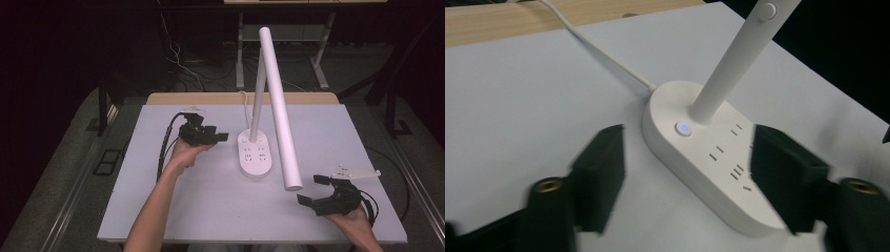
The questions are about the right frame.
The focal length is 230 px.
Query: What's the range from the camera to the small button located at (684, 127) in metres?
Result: 0.207 m
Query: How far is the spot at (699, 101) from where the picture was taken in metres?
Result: 0.207 m
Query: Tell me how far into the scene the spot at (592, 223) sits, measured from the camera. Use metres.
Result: 0.068 m
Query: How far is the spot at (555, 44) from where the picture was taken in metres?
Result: 0.261 m
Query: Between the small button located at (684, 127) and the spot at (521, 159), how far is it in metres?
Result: 0.135 m
